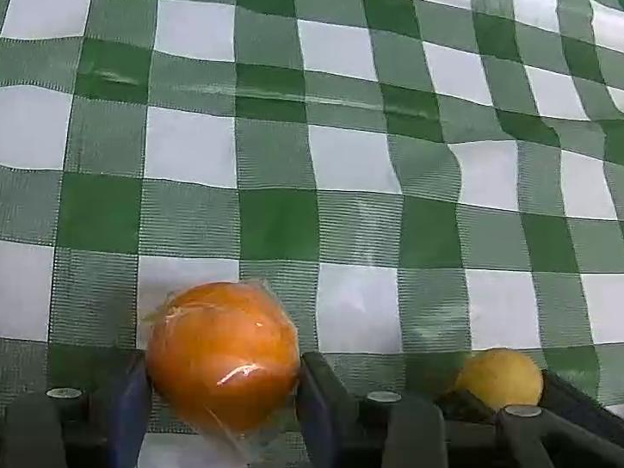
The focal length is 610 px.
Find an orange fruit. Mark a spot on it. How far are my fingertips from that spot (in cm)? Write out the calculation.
Where the fingertips would meet: at (228, 364), depth ≈ 13.1 cm
Orange fruit: at (223, 342), depth ≈ 12.8 cm
Ahead = object depth − fingertip depth = 12.8 − 13.1 = -0.3 cm
Right of the fingertips ≈ -0.1 cm
Down from the fingertips ≈ -0.5 cm
Straight-line distance = √(ahead² + right² + down²) = √((-0.3)² + (-0.1)² + (-0.5)²) = 0.6 cm
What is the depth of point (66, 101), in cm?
19.8
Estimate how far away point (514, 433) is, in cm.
8.4
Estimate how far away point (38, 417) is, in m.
0.09
